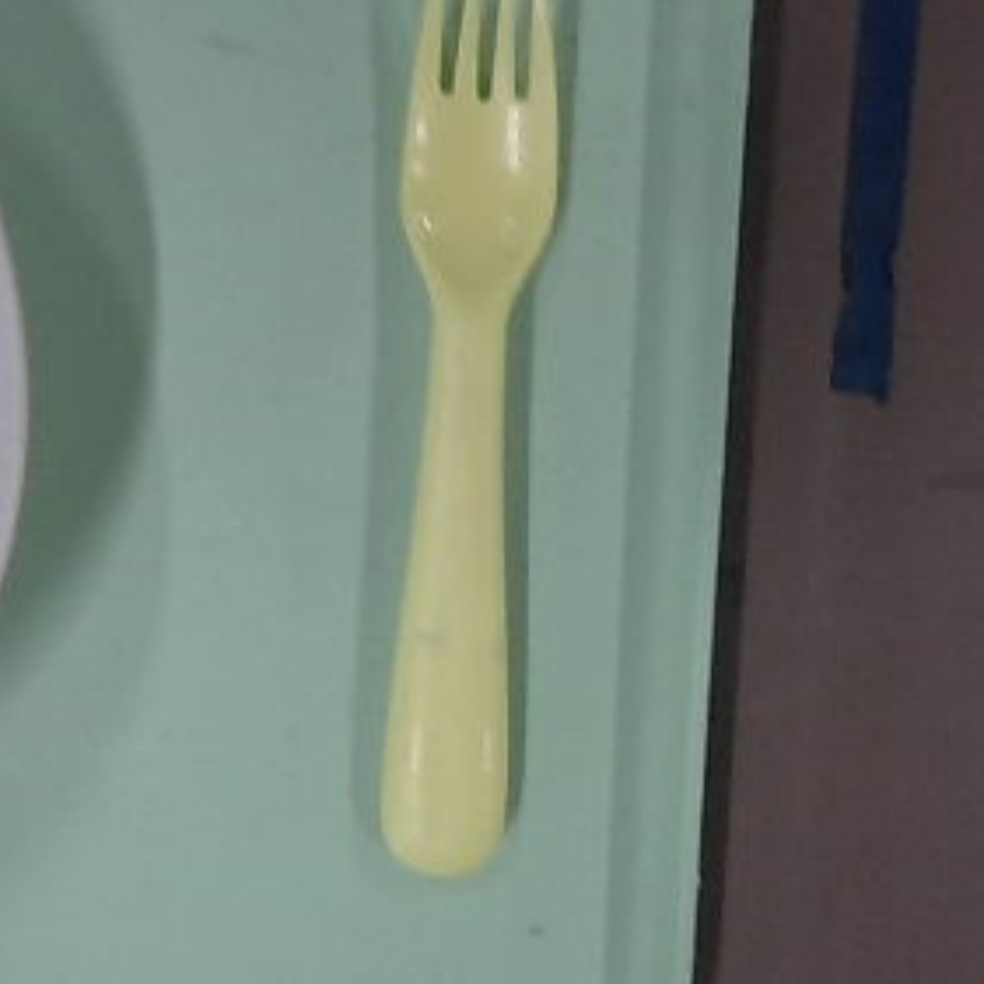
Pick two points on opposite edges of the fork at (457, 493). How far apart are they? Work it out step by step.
True size ~ 15.0 cm
Endpoints: (432, 874), (490, 0)
Apparent size = sqrt((490 - 432)**2 + (874 - 0)**2) = 876 px
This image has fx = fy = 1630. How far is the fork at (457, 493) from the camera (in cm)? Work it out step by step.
Distance = focal length * true size / apparent size = 1630 * 15.0 / 876 = 27.9 cm
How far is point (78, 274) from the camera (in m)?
0.270
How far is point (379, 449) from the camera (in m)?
0.278
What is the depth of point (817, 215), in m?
0.273
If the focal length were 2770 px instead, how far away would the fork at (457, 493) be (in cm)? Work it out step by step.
Distance = focal length * true size / apparent size = 2770 * 15.0 / 876 = 47.4 cm
